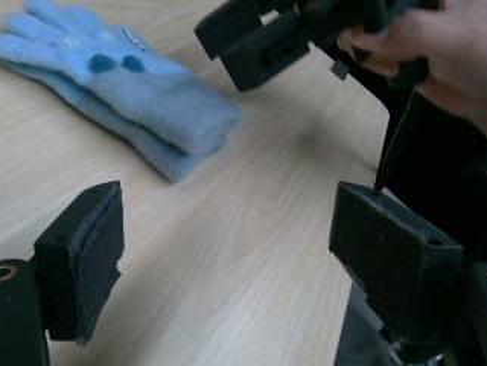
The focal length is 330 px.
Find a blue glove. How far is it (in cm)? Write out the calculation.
Position in the image: (57, 40)
Opposite edges: (8, 18), (231, 127)
Size in the image = sqrt((231 - 8)^2 + (127 - 18)^2) = 248 px
Physical size: about 13.4 cm
Distance from the camera = focal length * physical size / size in the image = 330 * 13.4 / 248 = 17.8 cm
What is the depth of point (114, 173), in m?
0.161
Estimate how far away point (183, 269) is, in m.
0.148
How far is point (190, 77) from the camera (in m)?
0.194
